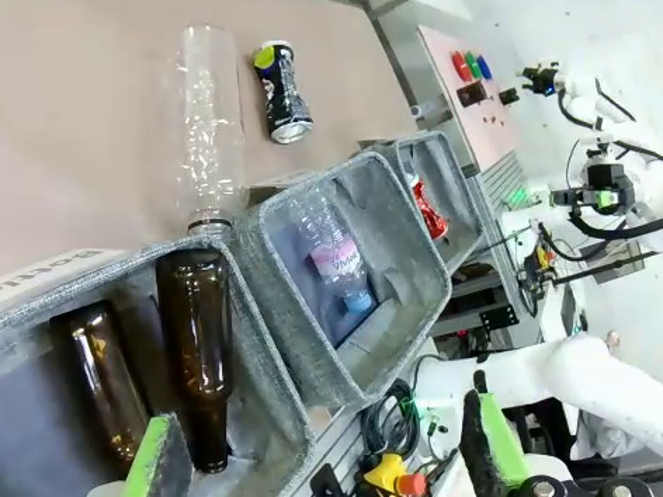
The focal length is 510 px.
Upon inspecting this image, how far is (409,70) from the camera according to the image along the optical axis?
3855mm

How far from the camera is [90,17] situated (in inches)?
17.90

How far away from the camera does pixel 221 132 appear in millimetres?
473

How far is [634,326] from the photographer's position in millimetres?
3339

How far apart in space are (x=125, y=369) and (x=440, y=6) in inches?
94.61

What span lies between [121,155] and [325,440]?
54.1 cm

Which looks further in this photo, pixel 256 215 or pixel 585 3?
pixel 585 3

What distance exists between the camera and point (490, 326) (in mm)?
2148

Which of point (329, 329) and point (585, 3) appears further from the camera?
point (585, 3)

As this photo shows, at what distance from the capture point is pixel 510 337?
2143mm

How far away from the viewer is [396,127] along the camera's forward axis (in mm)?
994

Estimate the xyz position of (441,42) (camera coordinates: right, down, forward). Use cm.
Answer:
(49.4, -91.5, 211.4)

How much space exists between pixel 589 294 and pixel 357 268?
3.374 meters

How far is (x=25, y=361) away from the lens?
315 mm

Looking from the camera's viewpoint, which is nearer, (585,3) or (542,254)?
(542,254)

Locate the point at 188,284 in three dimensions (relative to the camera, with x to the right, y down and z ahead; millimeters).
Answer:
(-101, 25, 352)

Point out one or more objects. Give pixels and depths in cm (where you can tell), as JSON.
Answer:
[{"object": "black can", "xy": [281, 89], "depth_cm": 62.8}, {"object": "red can", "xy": [429, 209]}]

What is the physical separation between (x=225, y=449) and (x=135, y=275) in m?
0.170
